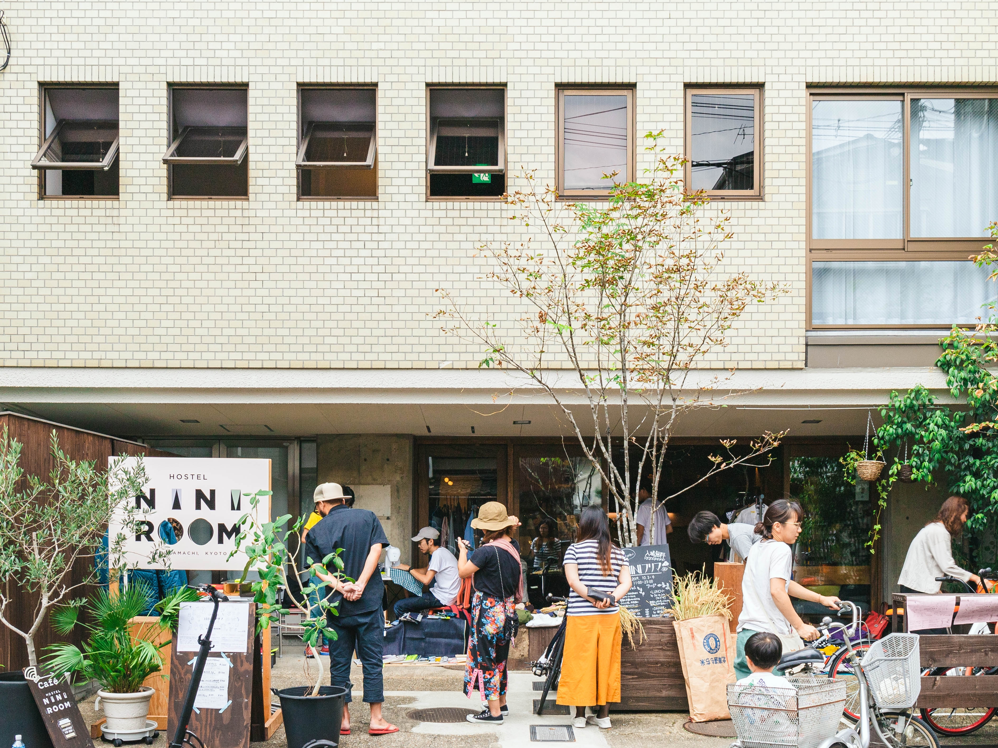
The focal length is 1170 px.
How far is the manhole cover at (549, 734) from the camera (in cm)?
879.7
